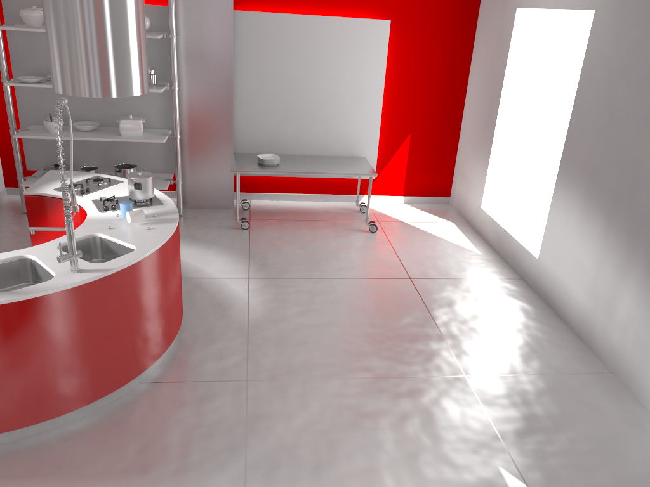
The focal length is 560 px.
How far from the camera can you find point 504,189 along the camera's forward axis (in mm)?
6342

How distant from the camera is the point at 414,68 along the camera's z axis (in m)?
6.69

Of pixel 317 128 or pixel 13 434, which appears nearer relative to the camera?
pixel 13 434

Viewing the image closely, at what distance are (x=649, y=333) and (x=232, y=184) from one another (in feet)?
14.9

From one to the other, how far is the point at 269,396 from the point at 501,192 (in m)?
3.95

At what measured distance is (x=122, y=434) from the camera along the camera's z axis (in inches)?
126

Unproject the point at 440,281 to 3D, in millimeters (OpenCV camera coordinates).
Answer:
(1078, 353, 5266)

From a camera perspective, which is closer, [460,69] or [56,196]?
[56,196]

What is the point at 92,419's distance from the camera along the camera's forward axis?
10.8ft

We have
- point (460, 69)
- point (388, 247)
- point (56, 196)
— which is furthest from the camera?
point (460, 69)

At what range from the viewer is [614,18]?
4.07 meters

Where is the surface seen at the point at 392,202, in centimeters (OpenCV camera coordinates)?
(88, -53, 731)

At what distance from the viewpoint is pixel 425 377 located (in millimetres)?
3863

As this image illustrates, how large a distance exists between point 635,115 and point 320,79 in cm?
343

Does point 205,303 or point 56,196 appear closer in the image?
point 56,196

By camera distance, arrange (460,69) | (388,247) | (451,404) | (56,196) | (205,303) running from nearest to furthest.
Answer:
(451,404)
(56,196)
(205,303)
(388,247)
(460,69)

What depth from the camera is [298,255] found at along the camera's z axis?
5.61 meters

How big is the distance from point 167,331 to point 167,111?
10.8 ft

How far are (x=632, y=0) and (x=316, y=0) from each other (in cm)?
342

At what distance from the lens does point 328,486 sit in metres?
2.94

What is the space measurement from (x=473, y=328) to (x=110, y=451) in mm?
2803

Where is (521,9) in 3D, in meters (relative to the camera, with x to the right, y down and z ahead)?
(1.95, -2.33, 5.59)

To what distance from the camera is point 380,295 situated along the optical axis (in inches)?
194
